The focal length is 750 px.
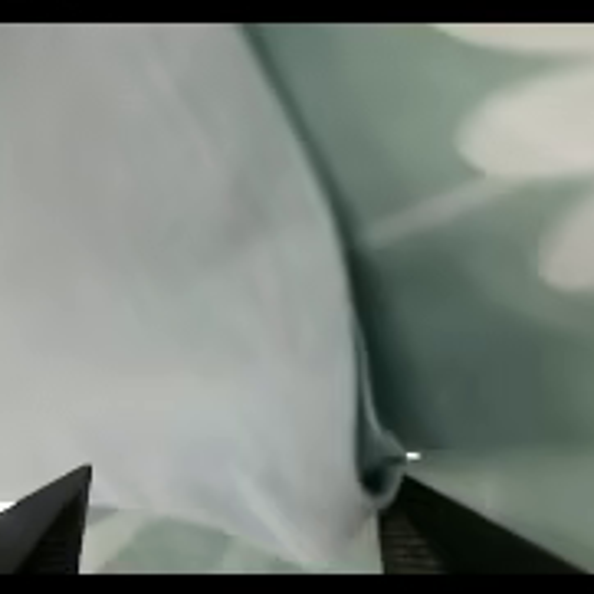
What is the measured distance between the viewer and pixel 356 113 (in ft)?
0.436

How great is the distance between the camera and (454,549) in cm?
14.8

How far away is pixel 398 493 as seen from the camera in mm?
177

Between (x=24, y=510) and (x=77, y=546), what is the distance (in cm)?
2.5

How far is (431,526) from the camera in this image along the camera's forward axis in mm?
158

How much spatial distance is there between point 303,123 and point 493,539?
8.7 cm

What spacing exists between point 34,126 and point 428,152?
0.306 ft

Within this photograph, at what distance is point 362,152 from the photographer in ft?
0.447

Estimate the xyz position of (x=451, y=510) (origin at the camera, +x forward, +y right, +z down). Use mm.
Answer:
(163, 33, 46)

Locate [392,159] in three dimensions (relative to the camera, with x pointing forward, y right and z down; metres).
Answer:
(0.134, 0.016, -0.024)

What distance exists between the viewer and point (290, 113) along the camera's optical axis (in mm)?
139

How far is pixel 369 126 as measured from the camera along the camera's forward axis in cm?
13.3

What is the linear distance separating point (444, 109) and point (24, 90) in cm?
9.5

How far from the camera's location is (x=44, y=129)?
0.560ft

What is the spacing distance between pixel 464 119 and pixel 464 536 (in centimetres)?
8.0

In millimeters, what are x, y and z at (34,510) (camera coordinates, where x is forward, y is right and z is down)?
(155, -56, 46)

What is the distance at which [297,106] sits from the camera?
13.7 cm
